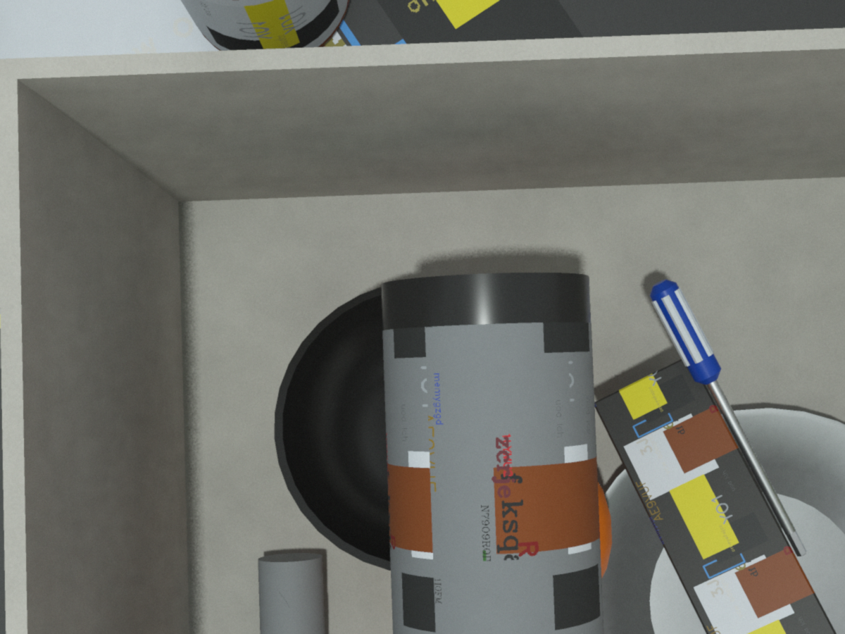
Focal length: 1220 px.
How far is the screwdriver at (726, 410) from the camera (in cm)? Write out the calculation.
Actual size ≈ 12.2 cm
Opposite edges: (659, 281), (802, 555)
Apparent size = √((802 - 659)² + (555 - 281)²) = 309 px
Depth = focal length × actual size / apparent size = 1220 × 12.2 / 309 = 48.2 cm
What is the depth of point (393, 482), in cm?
38.2
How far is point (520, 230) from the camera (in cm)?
54.4
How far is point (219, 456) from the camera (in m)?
0.538
